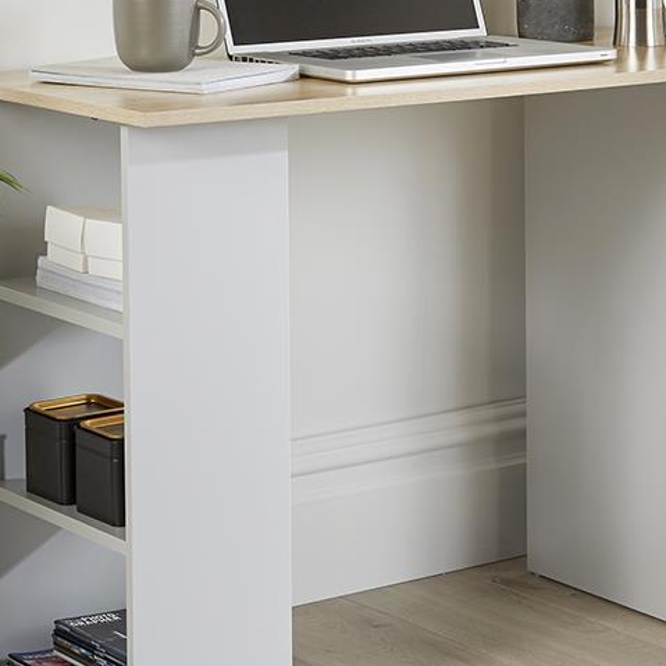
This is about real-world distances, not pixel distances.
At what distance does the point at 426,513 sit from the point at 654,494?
1.34 ft

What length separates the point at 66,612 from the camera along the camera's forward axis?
2817mm

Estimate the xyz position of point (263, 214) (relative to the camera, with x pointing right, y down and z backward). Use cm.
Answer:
(-8, -14, -240)

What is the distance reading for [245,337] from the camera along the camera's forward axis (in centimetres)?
242

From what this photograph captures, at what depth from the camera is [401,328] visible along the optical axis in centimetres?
311

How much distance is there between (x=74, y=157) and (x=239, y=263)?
0.40 meters

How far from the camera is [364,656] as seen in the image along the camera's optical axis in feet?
9.25

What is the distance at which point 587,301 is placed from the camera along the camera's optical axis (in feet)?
9.76

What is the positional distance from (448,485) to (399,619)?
0.29m

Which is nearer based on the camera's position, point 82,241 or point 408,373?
point 82,241

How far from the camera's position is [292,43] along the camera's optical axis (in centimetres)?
275

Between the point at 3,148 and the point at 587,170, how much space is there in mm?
857

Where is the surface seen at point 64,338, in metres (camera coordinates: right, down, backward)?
(-0.36, 0.01, -2.77)

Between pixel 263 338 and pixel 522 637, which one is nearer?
pixel 263 338

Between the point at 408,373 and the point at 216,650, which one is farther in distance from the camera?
the point at 408,373

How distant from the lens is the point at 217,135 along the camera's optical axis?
2.34 metres

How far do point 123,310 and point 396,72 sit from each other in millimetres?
461

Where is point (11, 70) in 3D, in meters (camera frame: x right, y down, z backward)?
(-0.43, -0.35, -2.70)

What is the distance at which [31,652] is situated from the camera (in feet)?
8.95

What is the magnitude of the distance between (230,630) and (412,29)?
920mm

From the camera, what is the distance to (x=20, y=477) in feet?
9.05
